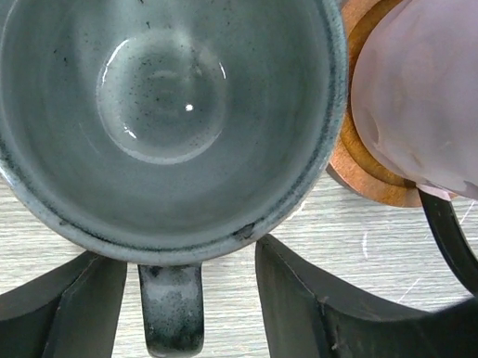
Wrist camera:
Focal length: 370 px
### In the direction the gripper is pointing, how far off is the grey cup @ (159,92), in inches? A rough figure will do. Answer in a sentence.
In the gripper's forward direction, the gap from the tips to the grey cup @ (159,92) measures 1 in.

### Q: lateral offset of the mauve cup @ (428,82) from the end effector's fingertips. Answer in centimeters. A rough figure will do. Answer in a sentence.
The lateral move that lines the hand up with the mauve cup @ (428,82) is 7 cm to the right.

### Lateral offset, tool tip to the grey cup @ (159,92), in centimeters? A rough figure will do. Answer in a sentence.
For the fingers to line up with the grey cup @ (159,92), the hand should shift 1 cm to the left.

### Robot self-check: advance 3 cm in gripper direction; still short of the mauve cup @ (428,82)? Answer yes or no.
no

